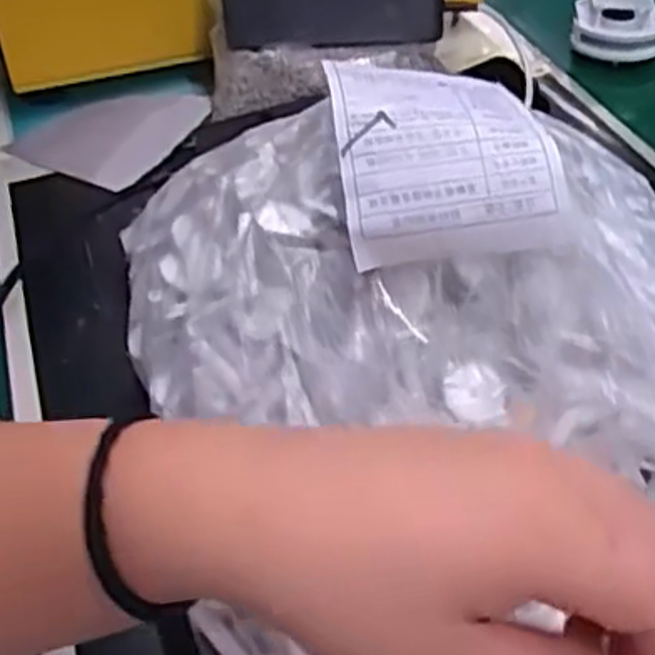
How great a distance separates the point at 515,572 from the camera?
21.7 centimetres

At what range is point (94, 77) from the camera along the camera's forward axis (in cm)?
64.3

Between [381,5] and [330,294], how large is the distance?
0.29 meters

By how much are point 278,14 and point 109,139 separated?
0.13m

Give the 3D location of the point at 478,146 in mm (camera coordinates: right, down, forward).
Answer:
(51, -61, 320)

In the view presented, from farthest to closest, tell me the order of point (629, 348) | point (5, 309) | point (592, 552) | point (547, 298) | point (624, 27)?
1. point (624, 27)
2. point (5, 309)
3. point (547, 298)
4. point (629, 348)
5. point (592, 552)

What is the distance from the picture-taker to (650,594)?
217 millimetres

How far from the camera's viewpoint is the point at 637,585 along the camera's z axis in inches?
8.50

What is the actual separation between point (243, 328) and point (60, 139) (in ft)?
1.11

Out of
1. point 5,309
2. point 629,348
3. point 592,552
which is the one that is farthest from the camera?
point 5,309

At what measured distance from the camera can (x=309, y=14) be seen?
0.56 metres

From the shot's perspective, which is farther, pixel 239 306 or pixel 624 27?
pixel 624 27

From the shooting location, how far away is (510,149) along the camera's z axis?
1.049 feet

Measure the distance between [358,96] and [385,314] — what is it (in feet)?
0.26

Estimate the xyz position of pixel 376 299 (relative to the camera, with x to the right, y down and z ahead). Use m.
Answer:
(0.017, -0.009, 0.324)

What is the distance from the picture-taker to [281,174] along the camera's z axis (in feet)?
1.18

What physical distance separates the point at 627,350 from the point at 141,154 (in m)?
0.37

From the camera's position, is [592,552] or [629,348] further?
[629,348]

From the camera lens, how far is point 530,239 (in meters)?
0.32

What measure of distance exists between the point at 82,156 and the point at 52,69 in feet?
0.24

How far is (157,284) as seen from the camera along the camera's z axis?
374 millimetres

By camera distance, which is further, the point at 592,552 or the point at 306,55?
the point at 306,55

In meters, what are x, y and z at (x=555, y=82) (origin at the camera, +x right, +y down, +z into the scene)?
(0.156, -0.168, 0.646)
